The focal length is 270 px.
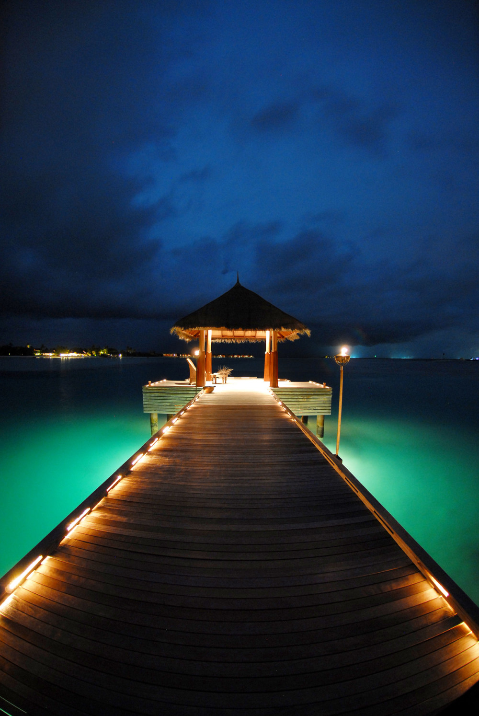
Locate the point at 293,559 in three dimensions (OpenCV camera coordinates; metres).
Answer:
(0.41, 1.55, 2.08)

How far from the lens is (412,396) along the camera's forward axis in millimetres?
23500

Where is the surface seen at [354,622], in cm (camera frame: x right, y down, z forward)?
(69, 159, 163)

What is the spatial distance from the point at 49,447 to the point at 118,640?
37.3 ft

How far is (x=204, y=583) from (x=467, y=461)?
11.5 metres

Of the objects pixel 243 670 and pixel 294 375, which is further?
pixel 294 375

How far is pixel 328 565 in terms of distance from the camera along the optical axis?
2014mm

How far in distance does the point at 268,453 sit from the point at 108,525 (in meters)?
2.24

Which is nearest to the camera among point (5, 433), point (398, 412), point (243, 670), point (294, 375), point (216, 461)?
point (243, 670)

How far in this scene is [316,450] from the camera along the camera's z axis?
163 inches

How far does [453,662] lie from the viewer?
56.6 inches

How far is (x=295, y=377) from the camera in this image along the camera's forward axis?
119 ft

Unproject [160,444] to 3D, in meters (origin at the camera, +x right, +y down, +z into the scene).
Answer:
(-1.25, 1.38, 4.31)

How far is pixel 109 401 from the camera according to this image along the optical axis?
1939cm

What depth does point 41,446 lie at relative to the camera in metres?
10.6

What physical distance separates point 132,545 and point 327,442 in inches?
408

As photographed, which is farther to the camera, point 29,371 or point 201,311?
point 29,371

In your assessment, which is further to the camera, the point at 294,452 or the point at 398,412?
the point at 398,412

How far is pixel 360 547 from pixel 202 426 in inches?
134

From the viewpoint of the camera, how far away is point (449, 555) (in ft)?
16.7

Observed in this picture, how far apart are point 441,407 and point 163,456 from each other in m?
21.5

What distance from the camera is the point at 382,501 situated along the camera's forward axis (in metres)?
6.93

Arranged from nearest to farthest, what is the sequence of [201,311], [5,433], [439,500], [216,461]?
[216,461], [439,500], [201,311], [5,433]
